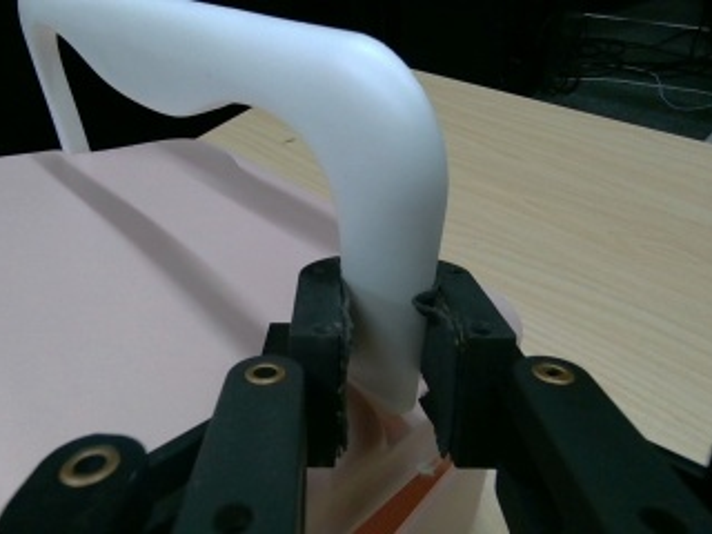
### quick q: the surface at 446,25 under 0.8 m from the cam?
No

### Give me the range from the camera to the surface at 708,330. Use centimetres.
32.2

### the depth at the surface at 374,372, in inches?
4.0

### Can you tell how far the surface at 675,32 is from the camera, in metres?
1.906

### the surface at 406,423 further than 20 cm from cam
No

